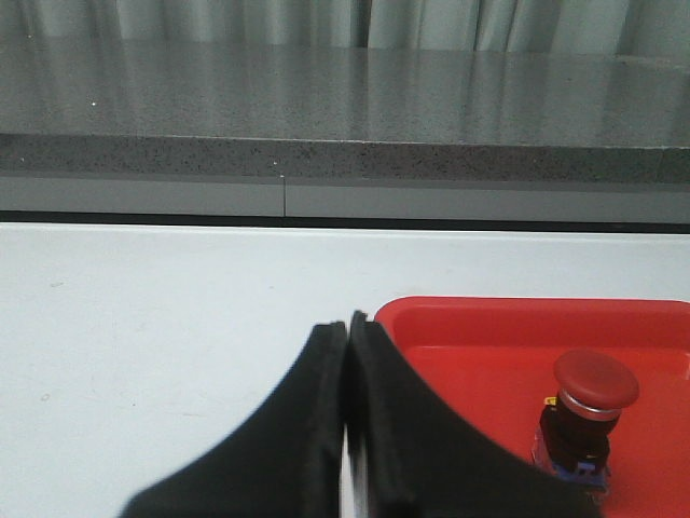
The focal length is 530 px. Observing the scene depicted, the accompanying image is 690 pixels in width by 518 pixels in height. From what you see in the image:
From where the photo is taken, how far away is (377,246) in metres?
0.529

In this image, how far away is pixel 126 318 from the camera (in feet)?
1.353

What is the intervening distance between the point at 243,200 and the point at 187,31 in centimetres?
69.1

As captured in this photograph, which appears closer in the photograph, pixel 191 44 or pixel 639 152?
pixel 639 152

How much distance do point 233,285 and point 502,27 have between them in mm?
874

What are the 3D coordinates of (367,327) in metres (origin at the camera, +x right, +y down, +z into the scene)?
(0.005, 0.020, 0.117)

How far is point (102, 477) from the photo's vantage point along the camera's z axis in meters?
0.288

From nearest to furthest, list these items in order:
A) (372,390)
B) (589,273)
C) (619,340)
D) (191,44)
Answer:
1. (372,390)
2. (619,340)
3. (589,273)
4. (191,44)

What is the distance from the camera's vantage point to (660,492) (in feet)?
0.943

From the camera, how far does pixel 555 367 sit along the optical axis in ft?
0.869

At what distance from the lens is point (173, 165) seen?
0.524 metres

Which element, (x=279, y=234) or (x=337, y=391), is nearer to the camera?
(x=337, y=391)

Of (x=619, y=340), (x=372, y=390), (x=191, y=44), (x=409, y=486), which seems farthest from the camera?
(x=191, y=44)

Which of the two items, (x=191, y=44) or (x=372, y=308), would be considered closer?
(x=372, y=308)

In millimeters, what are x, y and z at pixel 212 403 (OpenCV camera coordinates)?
(-85, 107, 338)

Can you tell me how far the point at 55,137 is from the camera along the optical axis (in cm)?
50.9

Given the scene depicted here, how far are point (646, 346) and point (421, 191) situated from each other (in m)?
0.253

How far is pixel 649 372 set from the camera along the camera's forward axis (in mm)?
375

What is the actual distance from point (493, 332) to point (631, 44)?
3.387 feet

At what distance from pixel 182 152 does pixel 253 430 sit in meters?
0.478

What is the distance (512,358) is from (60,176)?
461mm

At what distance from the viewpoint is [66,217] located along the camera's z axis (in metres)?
0.563

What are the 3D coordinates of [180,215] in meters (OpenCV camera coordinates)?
(-0.177, -0.021, 0.566)
